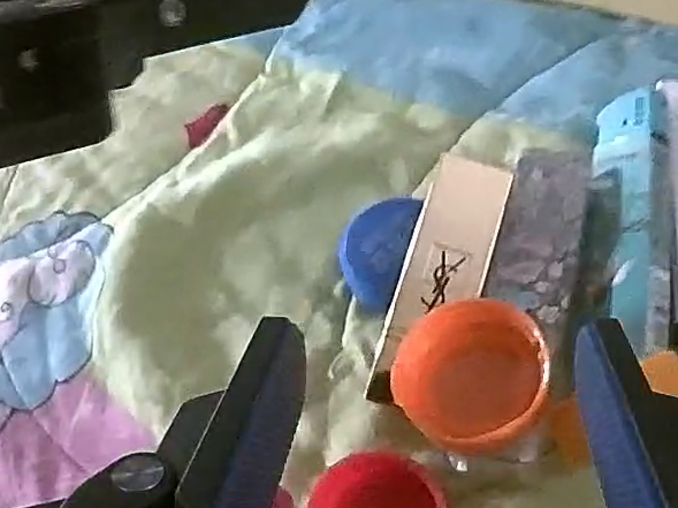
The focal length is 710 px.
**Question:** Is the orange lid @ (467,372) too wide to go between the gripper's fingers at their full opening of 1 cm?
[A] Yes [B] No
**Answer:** [A]

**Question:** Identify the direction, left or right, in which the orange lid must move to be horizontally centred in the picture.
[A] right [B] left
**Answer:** [B]

